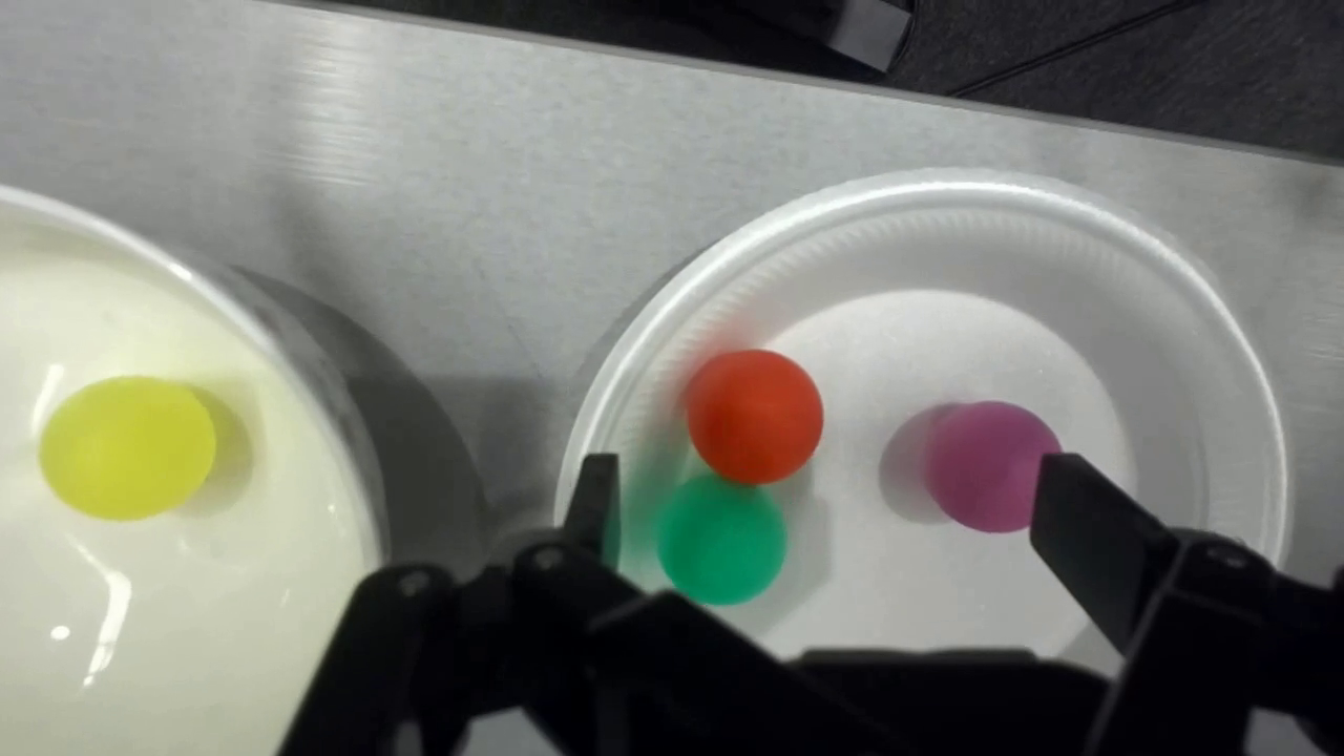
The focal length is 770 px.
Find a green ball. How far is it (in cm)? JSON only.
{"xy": [723, 541], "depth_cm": 23.4}
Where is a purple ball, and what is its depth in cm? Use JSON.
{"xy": [990, 464], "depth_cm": 23.0}
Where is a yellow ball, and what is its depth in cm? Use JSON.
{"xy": [129, 447], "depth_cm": 21.2}
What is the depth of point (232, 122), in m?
0.228
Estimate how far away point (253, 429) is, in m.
0.239
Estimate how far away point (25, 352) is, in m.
0.226
